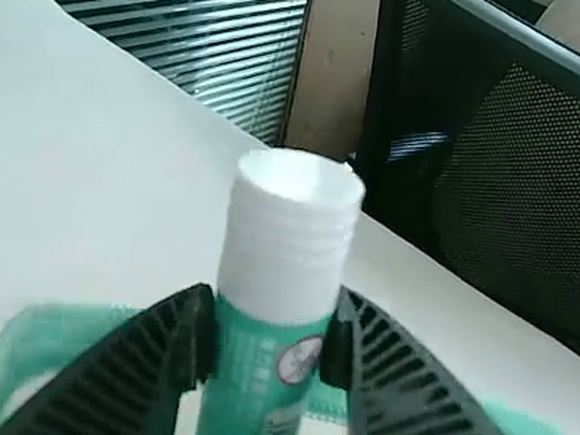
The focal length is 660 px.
I'd like the distance from the camera to the surface at x=157, y=256. Answer in centimetres. Use a full sentence.
Along the camera's viewing axis, the surface at x=157, y=256 is 42.4 cm out.

I'd like the distance from the camera to the surface at x=571, y=216. Answer in centimetres. Use a full sentence.
Along the camera's viewing axis, the surface at x=571, y=216 is 58.3 cm out.

I'd like the distance from the camera to the surface at x=77, y=110. Answer in centimetres. Use a full sentence.
Along the camera's viewing axis, the surface at x=77, y=110 is 51.2 cm out.

I'd like the distance from the camera to the surface at x=0, y=257. Answer in centimetres. Use a full sentence.
Along the camera's viewing axis, the surface at x=0, y=257 is 38.5 cm out.

